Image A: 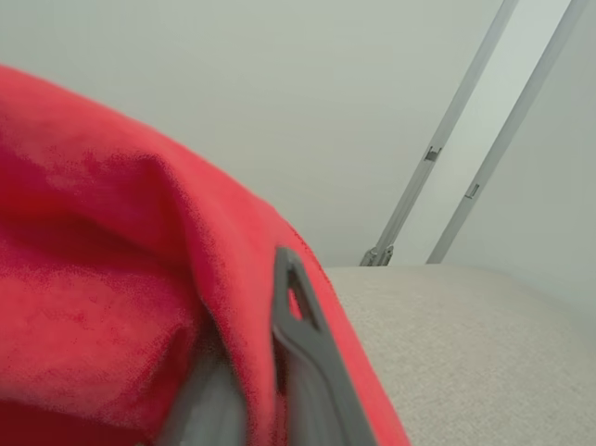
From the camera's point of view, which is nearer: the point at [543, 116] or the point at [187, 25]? Between the point at [187, 25] and the point at [543, 116], the nearer to the camera turns out to be the point at [187, 25].
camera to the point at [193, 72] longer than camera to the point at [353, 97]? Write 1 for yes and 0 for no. 0
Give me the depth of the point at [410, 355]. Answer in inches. The camera is separated from the point at [410, 355] by 16.2 inches.
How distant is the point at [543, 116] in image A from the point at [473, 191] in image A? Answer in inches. Straight-line distance, the point at [473, 191] in image A to the point at [543, 116] in image A: 7.0 inches.
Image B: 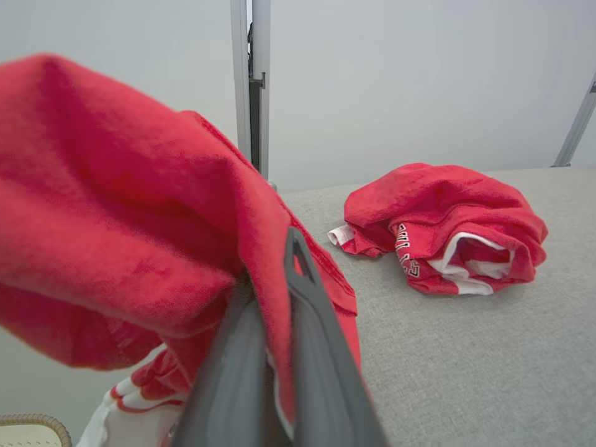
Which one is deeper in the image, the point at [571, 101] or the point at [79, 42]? Comparing the point at [79, 42] with the point at [571, 101], the object at greater depth is the point at [571, 101].
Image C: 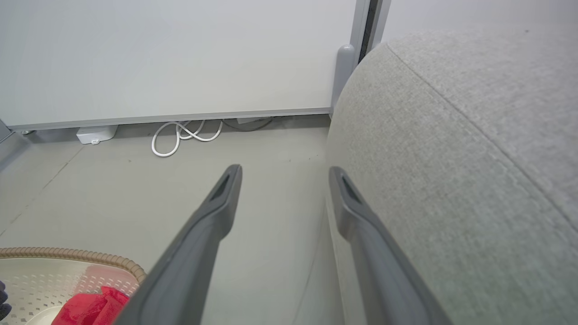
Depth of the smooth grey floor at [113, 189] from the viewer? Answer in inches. The smooth grey floor at [113, 189] is at a depth of 20.4 inches.
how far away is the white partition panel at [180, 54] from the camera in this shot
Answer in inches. The range from the camera to the white partition panel at [180, 54] is 19.5 inches.
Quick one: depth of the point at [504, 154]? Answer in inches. Looking through the camera, the point at [504, 154] is about 3.8 inches away.
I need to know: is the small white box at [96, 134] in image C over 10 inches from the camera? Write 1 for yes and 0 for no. 1
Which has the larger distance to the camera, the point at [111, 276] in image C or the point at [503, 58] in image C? From the camera's viewpoint, the farther of the point at [111, 276] in image C and the point at [503, 58] in image C is the point at [111, 276] in image C.
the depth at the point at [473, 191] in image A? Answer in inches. From where the picture was taken, the point at [473, 191] in image A is about 35.9 inches away.
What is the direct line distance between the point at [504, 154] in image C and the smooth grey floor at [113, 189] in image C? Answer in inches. Between the point at [504, 154] in image C and the smooth grey floor at [113, 189] in image C, the distance is 26.3 inches.
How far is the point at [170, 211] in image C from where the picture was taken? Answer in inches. In camera coordinates, the point at [170, 211] in image C has a depth of 18.7 inches.
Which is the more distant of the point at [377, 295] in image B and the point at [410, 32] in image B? Ranking the point at [377, 295] in image B and the point at [410, 32] in image B by depth, the farther comes out as the point at [410, 32] in image B.
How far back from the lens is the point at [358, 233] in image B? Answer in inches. From the lens, the point at [358, 233] in image B is about 13.0 inches away.
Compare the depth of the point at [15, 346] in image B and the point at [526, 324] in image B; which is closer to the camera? Between the point at [526, 324] in image B and the point at [15, 346] in image B, the nearer to the camera turns out to be the point at [526, 324] in image B.
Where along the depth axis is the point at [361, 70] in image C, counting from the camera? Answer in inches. The point at [361, 70] in image C appears at a camera distance of 9.5 inches.
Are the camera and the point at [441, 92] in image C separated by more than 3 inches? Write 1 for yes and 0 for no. 1
